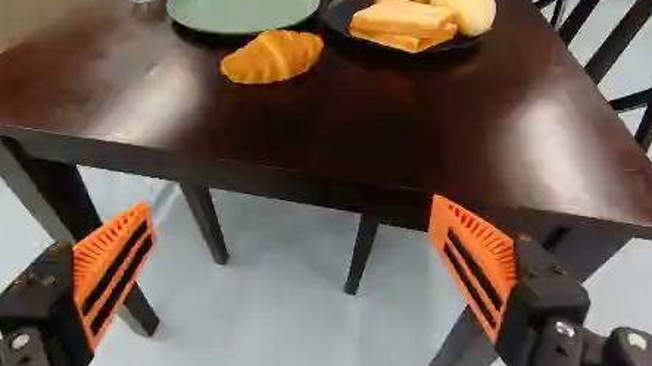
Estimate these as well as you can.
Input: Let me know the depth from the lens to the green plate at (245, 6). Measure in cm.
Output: 61
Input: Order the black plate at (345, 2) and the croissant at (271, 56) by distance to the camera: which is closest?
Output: croissant
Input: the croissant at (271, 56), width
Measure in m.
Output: 0.07
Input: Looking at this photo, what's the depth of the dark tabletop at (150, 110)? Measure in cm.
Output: 39
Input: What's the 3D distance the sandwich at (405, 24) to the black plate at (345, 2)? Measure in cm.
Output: 19
